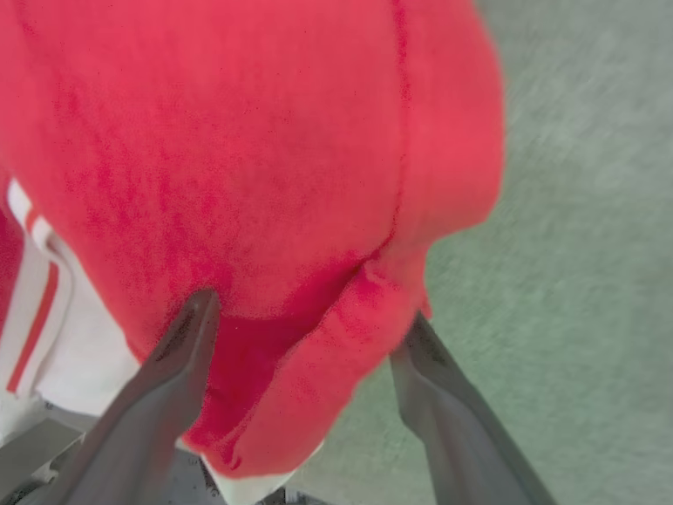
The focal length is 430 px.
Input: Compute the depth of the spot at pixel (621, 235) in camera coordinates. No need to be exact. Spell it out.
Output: Twelve centimetres
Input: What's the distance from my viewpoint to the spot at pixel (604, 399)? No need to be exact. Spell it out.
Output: Twelve centimetres
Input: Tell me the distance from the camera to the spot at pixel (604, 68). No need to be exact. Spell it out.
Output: Eleven centimetres
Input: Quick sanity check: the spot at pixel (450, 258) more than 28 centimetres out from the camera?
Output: No
